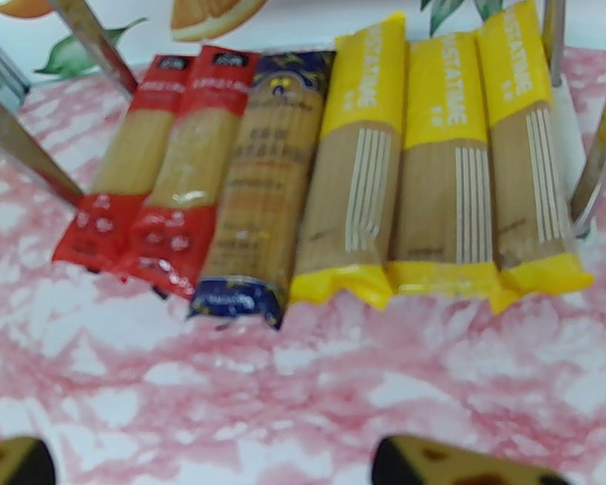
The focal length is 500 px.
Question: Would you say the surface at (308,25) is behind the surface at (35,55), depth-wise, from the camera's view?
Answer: No.

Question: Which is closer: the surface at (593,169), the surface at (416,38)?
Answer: The surface at (593,169).

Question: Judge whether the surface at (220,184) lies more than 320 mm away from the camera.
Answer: Yes.

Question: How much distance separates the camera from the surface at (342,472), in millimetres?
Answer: 363 mm.

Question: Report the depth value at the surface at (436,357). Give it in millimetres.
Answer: 391 mm.

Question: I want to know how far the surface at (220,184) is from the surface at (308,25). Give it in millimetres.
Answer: 323 mm.

